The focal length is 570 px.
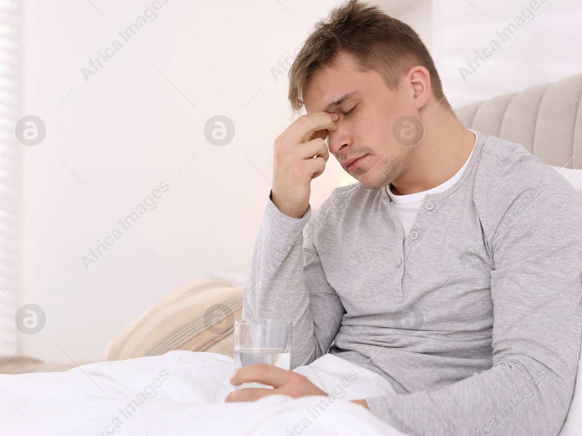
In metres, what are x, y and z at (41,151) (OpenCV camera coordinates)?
(-1.22, -0.33, 2.85)

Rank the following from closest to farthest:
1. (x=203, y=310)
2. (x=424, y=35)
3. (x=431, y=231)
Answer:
(x=431, y=231)
(x=203, y=310)
(x=424, y=35)

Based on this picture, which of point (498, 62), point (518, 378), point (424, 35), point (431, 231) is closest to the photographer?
point (518, 378)

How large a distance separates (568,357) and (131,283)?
2435 mm

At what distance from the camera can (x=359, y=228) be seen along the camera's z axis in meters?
1.14

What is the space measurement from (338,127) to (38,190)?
219cm

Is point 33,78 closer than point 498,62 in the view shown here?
No

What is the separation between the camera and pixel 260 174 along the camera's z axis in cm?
304

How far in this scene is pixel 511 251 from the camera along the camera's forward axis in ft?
2.89

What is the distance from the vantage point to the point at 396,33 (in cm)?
118

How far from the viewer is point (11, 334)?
9.29 ft

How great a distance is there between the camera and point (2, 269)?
281cm

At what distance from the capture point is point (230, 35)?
3023 mm

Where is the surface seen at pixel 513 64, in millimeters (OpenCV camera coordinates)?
(759, -524, 1922)

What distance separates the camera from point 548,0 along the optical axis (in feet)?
5.61

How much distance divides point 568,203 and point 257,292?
583 millimetres

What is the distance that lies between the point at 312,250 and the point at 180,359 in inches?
13.9

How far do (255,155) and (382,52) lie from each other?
192 cm

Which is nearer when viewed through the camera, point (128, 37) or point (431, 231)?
point (431, 231)

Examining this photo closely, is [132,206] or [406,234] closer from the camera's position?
[406,234]

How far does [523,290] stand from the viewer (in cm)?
83

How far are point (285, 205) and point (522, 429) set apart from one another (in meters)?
0.54

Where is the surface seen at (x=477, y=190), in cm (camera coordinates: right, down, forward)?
(33, -5, 100)
